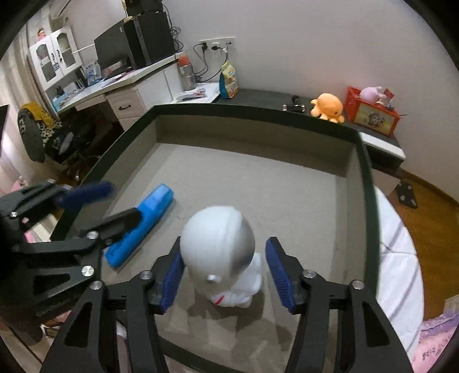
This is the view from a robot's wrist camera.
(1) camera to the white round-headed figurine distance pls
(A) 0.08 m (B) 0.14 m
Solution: (A)
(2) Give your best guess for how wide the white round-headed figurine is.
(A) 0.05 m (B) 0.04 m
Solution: (B)
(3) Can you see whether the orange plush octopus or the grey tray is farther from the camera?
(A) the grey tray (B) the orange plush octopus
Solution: (B)
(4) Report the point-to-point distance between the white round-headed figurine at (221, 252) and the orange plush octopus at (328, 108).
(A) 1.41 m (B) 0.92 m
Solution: (B)
